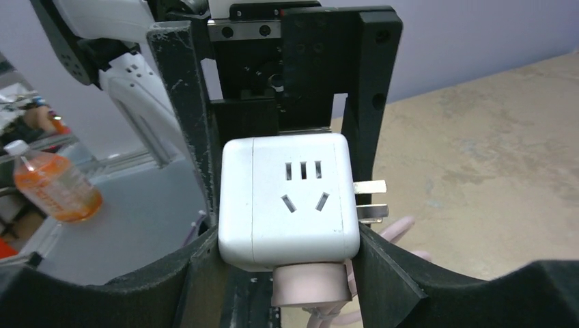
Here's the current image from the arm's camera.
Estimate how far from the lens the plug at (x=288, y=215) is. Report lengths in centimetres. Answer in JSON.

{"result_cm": 11.9}

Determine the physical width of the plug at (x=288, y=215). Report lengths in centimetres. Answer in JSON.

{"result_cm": 5.6}

